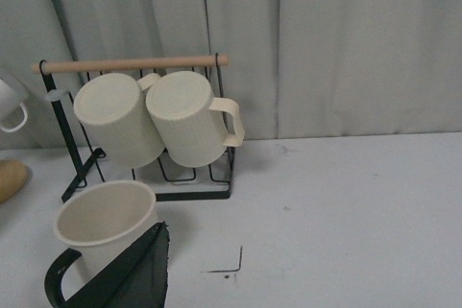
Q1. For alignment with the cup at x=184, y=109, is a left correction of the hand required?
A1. yes

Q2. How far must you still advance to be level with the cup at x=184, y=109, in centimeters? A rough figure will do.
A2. 30

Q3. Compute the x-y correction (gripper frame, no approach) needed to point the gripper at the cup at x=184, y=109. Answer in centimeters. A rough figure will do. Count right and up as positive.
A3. -11, -11

